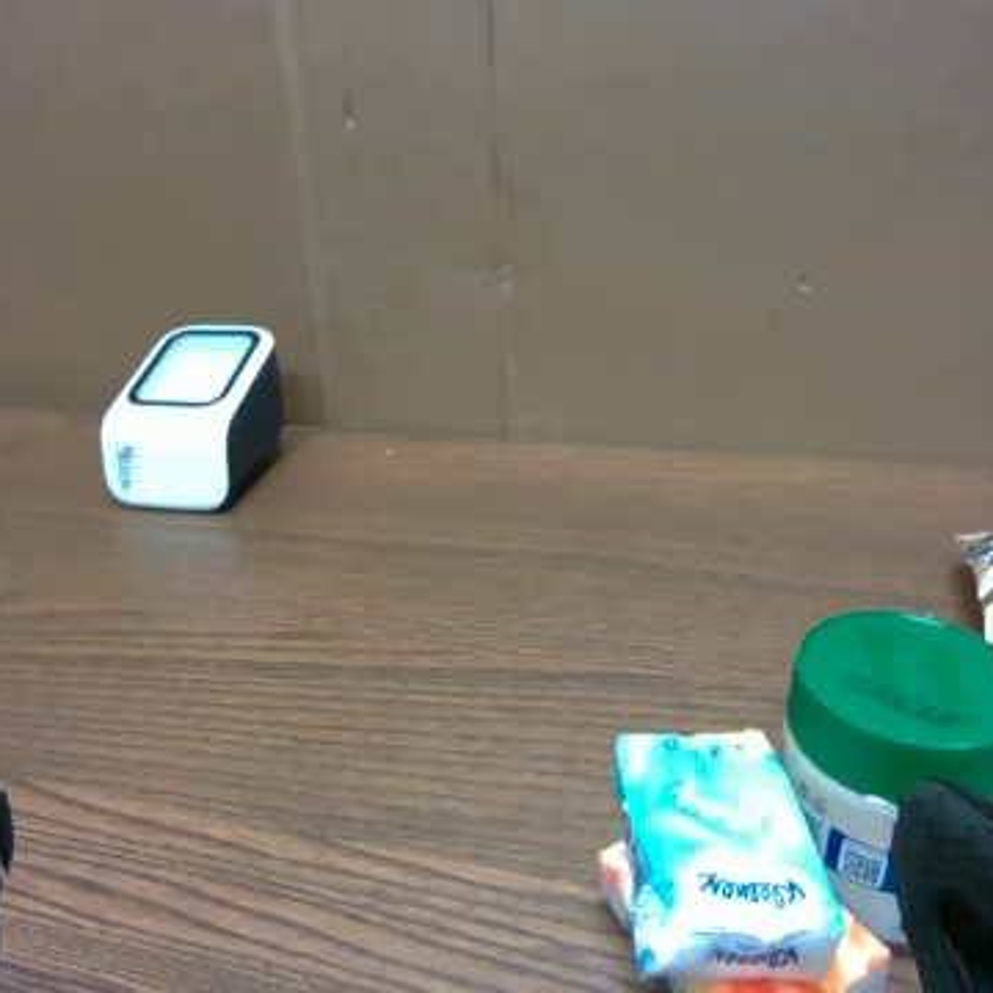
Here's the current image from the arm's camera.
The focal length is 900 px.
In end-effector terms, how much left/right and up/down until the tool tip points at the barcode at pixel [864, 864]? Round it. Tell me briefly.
Adjust 12 centimetres right and 14 centimetres down.
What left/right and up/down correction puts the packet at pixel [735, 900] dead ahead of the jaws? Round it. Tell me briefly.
The offset is 7 centimetres right and 13 centimetres down.
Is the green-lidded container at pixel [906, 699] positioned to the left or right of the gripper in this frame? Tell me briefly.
My answer: right.
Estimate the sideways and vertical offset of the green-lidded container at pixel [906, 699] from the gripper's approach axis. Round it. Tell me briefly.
The gripper should go 13 centimetres right and 9 centimetres down.
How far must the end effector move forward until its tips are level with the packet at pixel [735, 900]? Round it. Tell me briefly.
10 centimetres or so.
